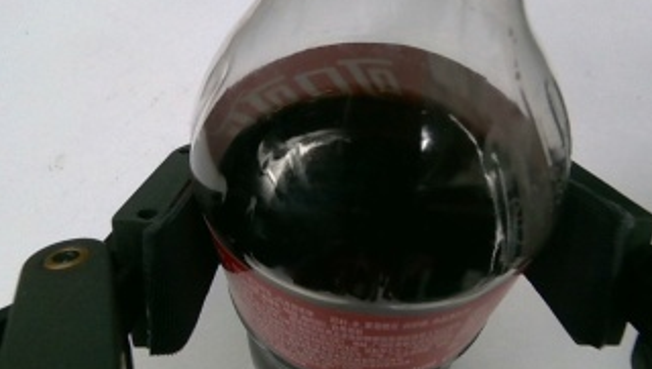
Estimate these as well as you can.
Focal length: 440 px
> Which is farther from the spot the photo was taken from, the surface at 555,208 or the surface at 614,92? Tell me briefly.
Probably the surface at 614,92.
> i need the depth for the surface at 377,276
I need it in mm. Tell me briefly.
That's 65 mm.
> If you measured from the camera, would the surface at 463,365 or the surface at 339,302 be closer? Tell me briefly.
The surface at 339,302 is the nearer one.
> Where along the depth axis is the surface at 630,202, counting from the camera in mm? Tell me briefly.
I'd say 76 mm.
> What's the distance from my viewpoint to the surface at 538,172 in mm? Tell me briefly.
Roughly 70 mm from the viewpoint.
